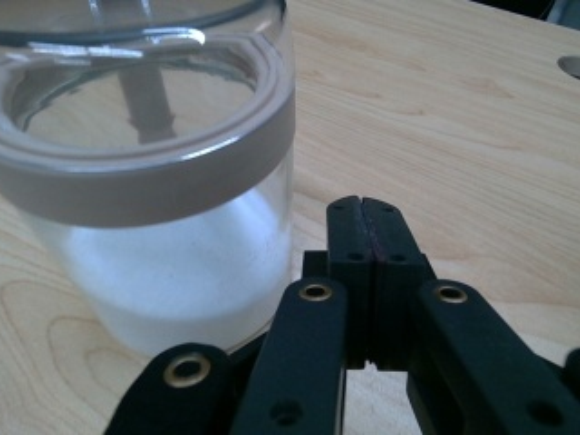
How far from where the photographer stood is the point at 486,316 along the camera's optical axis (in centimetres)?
6.3

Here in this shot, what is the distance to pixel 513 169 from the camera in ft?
0.71

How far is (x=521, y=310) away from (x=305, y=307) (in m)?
0.13

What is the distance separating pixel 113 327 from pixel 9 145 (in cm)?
7.9

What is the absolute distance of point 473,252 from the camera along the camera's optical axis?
0.584ft

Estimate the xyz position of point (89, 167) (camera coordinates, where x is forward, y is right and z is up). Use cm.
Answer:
(7.8, -3.8, 0.9)

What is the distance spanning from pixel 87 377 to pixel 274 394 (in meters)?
0.12

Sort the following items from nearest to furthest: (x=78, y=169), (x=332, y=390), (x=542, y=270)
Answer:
(x=332, y=390), (x=78, y=169), (x=542, y=270)

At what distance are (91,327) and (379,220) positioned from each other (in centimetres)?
12.1

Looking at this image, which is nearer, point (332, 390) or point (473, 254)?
point (332, 390)

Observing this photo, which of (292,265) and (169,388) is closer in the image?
(169,388)

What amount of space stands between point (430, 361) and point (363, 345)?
0.053ft

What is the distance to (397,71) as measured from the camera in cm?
29.1

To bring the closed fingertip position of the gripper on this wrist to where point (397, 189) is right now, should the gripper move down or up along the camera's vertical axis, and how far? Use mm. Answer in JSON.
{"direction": "up", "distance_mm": 22}

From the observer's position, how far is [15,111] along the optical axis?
100 millimetres

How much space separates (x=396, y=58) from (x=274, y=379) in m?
0.30

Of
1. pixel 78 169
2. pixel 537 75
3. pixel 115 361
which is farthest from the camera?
pixel 537 75

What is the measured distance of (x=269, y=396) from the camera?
0.05m

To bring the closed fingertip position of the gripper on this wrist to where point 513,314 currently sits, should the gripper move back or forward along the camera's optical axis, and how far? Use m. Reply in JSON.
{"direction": "forward", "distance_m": 0.045}

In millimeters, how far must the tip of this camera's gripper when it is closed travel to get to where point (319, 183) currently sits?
101

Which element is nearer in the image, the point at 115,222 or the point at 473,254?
the point at 115,222

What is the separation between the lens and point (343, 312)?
6.7 centimetres

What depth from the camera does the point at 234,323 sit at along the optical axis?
140 millimetres

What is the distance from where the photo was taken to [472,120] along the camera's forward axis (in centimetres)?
25.0

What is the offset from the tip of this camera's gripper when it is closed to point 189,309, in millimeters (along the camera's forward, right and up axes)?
(15, -51, -22)

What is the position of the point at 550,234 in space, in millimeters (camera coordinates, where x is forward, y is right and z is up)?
(185, 130, -9)

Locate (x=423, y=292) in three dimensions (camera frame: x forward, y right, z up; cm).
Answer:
(7.1, 2.5, -1.4)
